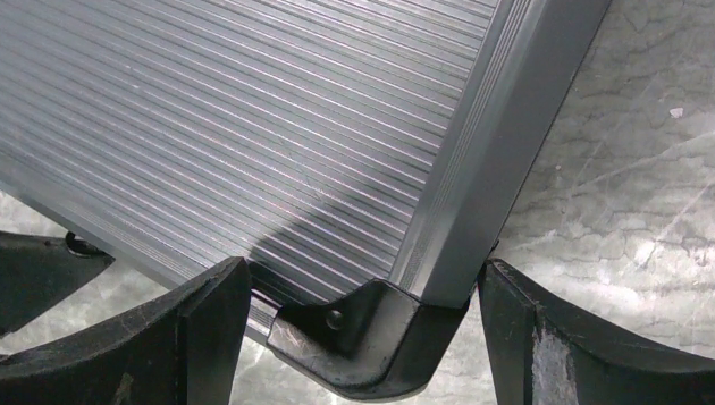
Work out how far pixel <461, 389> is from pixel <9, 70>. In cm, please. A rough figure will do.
23 centimetres
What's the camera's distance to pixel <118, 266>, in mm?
316 millimetres
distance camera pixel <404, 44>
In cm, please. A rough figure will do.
12 centimetres
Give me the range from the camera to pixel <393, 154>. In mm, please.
127 millimetres
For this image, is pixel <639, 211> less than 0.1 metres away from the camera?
nope
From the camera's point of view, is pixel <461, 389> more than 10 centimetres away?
yep
